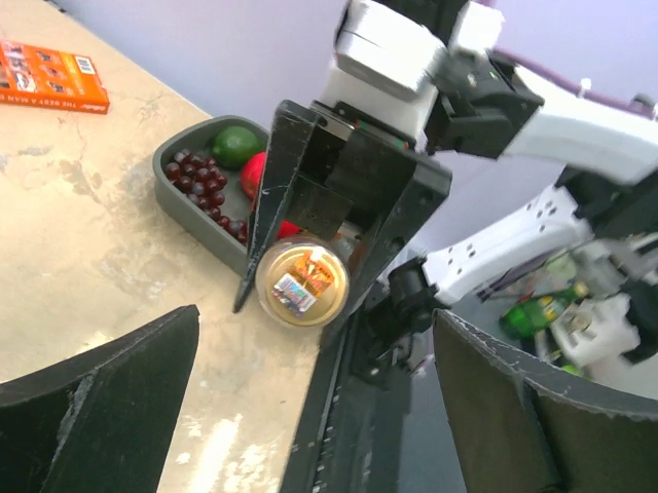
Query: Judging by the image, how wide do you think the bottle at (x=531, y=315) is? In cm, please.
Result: about 5.6 cm
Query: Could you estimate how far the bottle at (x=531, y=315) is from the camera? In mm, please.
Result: about 830 mm
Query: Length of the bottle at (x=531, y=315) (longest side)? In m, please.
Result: about 0.185 m
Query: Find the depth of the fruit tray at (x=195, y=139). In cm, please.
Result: about 59.9 cm
